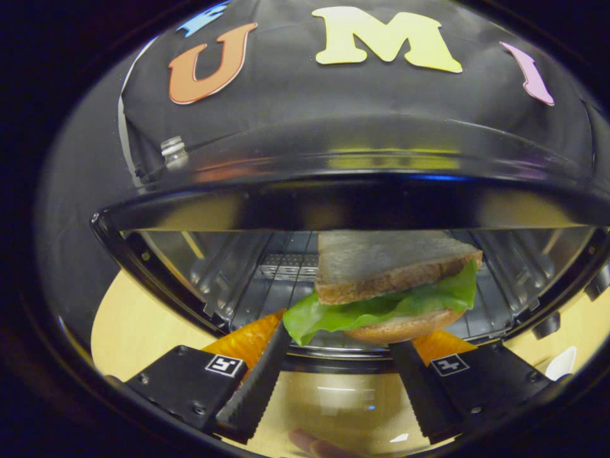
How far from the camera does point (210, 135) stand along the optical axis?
1.275ft

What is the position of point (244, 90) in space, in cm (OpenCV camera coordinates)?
(-14.2, -33.5, 32.8)

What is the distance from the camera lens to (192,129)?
0.376 m

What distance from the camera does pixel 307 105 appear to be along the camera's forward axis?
36.1cm

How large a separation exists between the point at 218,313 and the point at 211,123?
438 mm

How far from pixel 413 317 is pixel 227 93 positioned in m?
0.510

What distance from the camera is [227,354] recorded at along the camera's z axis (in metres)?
0.080

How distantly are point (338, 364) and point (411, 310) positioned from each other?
99mm

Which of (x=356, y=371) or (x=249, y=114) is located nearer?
(x=356, y=371)

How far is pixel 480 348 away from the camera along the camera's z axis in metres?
0.052

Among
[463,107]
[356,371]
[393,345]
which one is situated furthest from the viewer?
[463,107]

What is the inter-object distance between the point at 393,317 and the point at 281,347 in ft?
0.219

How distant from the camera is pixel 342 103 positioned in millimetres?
356

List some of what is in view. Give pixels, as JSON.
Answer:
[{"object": "oven door", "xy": [329, 407]}, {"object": "wire rack", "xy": [288, 280]}]

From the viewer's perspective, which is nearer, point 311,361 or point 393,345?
point 393,345

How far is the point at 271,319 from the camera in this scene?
126 millimetres

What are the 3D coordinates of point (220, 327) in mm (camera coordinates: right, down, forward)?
(-73, 90, 141)

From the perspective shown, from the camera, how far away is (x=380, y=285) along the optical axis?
0.088 m
